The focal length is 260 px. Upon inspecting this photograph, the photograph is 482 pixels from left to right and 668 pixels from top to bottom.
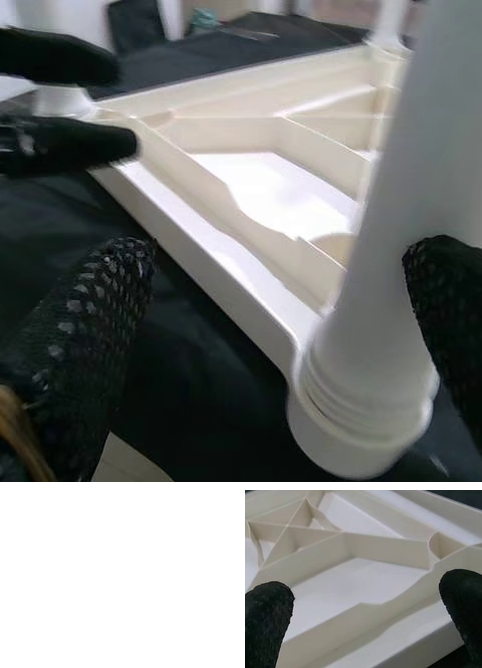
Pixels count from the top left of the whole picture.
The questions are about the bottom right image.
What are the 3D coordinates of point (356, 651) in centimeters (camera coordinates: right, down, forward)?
(-0.4, 4.5, 16.2)

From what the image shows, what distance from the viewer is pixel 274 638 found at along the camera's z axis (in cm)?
8.1

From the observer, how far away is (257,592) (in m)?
0.083

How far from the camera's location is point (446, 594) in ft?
0.327

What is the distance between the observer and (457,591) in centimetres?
9.2

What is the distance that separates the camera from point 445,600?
10.1cm

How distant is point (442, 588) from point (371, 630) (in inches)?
3.19

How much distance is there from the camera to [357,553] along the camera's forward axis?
0.840 ft

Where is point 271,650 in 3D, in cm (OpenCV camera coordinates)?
(-2.8, 2.2, 7.8)

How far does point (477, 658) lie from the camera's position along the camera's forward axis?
8.2cm

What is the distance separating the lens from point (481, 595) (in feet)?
0.264

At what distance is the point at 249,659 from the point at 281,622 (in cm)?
2.6

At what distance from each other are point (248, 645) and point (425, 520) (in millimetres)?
206

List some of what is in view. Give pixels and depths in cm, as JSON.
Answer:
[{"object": "ribbed underside", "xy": [338, 541], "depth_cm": 25.0}]

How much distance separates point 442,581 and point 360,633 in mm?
83
